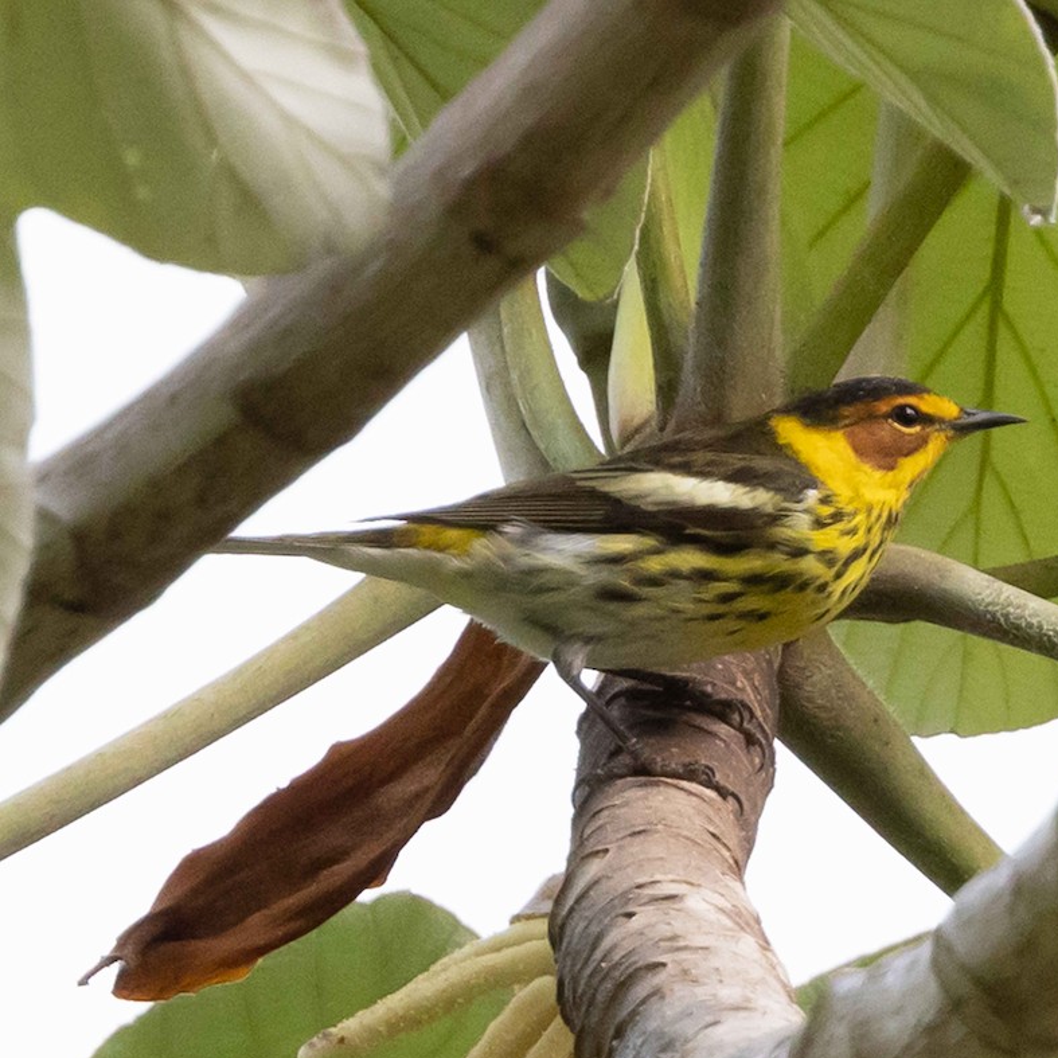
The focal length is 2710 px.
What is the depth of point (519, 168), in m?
0.23
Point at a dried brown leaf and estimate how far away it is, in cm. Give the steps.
Position in the image: (324, 831)
Opposite edges: (118, 995), (534, 660)
Apparent span = √((534 − 118)² + (995 − 660)²) = 534 px
Real span ≈ 7.1 cm
Distance from the camera = focal length × real span / apparent span = 2710 × 7.1 / 534 = 36.0 cm
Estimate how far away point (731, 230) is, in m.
0.36
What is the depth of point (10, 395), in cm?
24.1
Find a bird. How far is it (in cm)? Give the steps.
Position in the image: (672, 533)
Opposite edges: (221, 551), (1015, 417)
Apparent span = √((1015 − 221)² + (551 − 417)²) = 805 px
Real span ≈ 13.7 cm
Distance from the camera = focal length × real span / apparent span = 2710 × 13.7 / 805 = 46.1 cm
